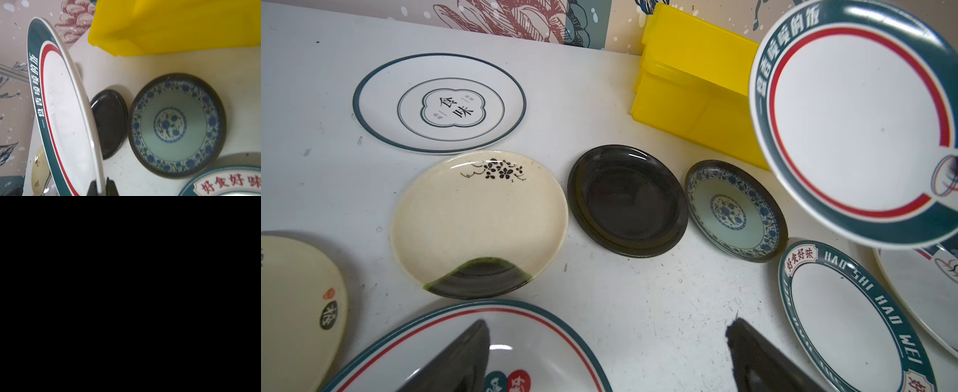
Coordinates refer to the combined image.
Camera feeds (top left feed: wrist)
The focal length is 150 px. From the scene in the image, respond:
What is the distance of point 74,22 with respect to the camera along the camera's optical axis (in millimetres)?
540

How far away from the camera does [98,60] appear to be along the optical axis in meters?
0.449

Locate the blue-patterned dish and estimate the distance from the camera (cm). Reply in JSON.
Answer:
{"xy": [176, 125], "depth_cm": 25.7}

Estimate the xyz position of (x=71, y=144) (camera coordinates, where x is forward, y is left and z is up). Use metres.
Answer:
(0.154, 0.064, -0.047)

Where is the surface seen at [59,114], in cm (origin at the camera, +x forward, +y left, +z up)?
(16.8, 8.3, -1.8)

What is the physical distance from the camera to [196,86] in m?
0.248

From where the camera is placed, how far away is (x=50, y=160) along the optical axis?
18.9cm

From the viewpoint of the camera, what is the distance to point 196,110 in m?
0.245

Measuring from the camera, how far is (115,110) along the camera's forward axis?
1.108 feet

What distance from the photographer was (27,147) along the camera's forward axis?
68.9 centimetres

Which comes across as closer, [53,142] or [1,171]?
[53,142]

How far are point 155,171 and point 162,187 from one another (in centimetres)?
2.7

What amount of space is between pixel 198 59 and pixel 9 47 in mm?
725

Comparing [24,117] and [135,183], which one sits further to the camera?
[24,117]

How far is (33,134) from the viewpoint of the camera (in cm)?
65.0

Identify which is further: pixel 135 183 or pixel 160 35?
pixel 135 183

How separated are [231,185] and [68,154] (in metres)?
0.188

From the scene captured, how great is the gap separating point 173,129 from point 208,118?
0.051 metres
